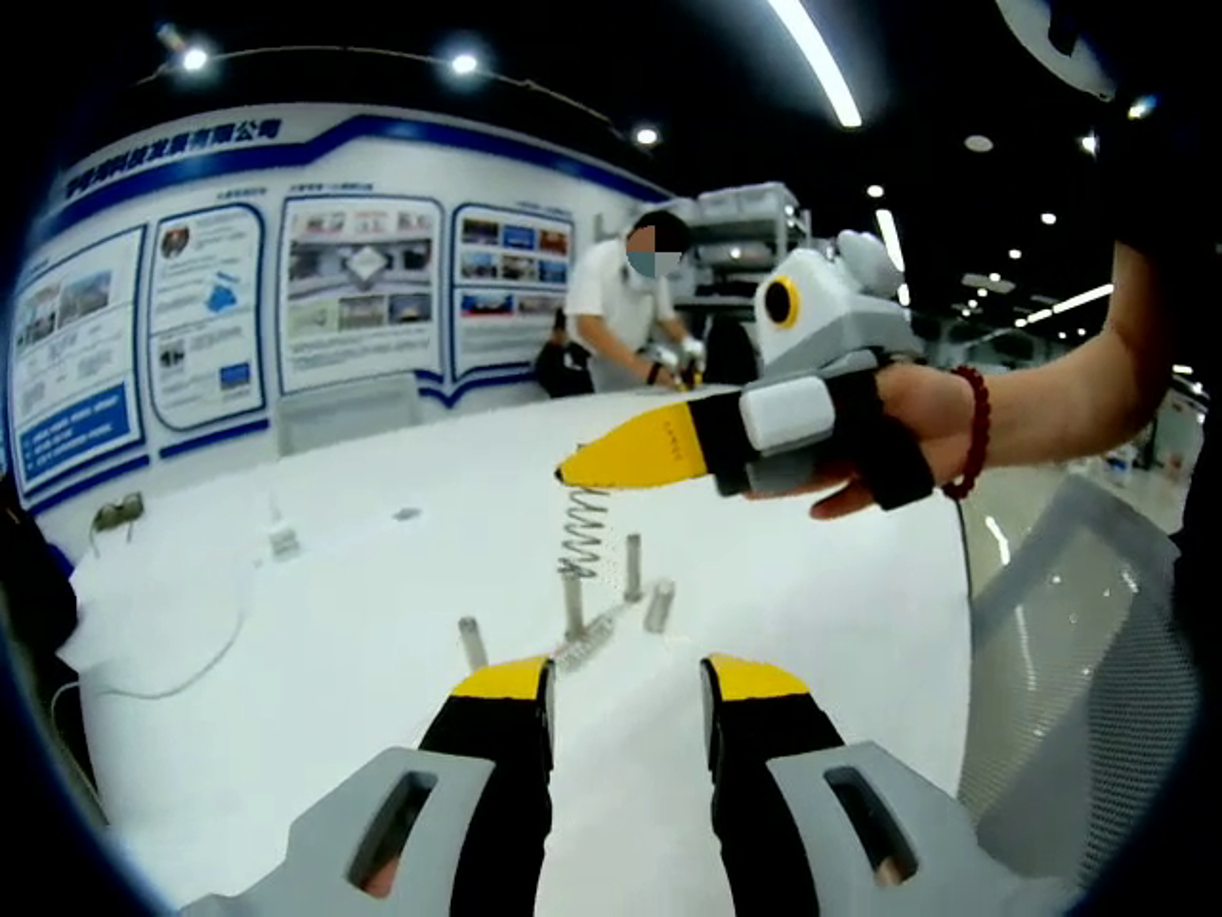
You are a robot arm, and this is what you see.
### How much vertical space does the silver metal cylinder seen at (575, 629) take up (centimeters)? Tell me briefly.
The silver metal cylinder seen at (575, 629) stands 5.3 centimeters high.

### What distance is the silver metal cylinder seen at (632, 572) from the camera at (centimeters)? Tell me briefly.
In camera coordinates, the silver metal cylinder seen at (632, 572) has a depth of 31.4 centimeters.

